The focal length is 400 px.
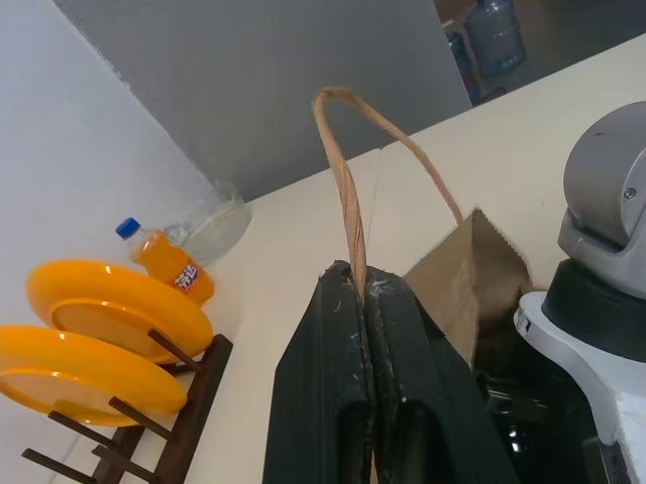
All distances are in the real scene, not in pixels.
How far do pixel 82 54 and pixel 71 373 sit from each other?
583mm

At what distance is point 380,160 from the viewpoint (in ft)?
1.88

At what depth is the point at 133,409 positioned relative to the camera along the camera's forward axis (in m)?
0.34

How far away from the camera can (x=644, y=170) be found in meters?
0.13

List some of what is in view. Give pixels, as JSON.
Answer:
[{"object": "cord handle", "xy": [349, 195]}]

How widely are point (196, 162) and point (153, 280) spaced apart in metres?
0.46

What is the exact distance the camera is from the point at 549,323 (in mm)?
166

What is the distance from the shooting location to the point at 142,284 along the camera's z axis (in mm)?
362

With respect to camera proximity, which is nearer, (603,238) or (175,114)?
(603,238)

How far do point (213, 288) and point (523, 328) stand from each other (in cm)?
47.2

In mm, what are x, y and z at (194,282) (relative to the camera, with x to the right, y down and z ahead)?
(-171, 49, 529)

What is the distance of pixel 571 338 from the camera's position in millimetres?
156

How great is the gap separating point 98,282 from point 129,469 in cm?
16.3

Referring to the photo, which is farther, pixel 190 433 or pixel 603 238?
pixel 190 433

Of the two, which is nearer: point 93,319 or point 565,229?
point 565,229

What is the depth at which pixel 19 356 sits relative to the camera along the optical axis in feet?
0.95

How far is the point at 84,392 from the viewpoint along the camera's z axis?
1.083ft

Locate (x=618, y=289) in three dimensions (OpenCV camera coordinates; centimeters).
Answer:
(10.9, 1.6, 14.6)
